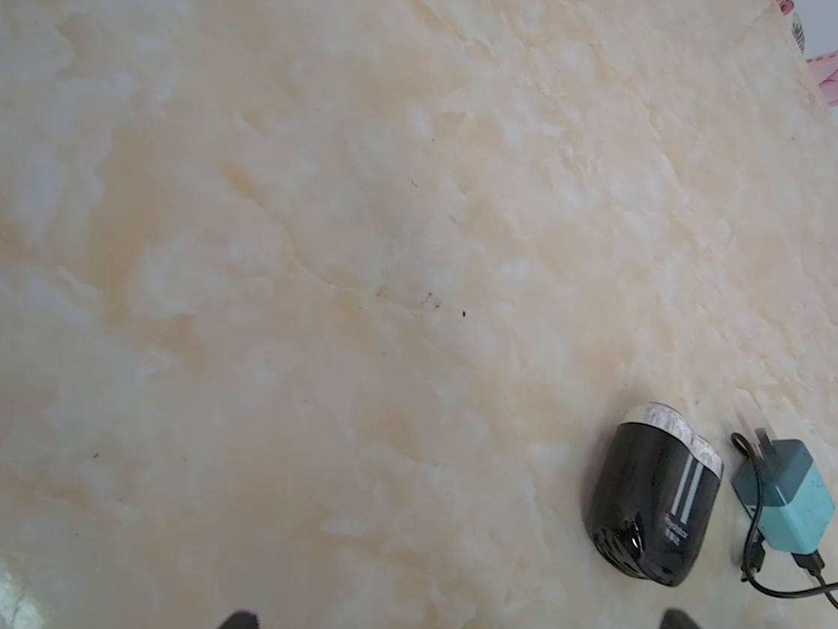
Which side of the frame should the arm head for if it wants to avoid the teal charger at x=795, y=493: right or left? -> Left
Would pushing the teal charger to the left, as seen from the camera, move it toward the black shaver? -> Yes
Going by the picture, should the black shaver be shifted left or right to make it more off-centre? -> Right
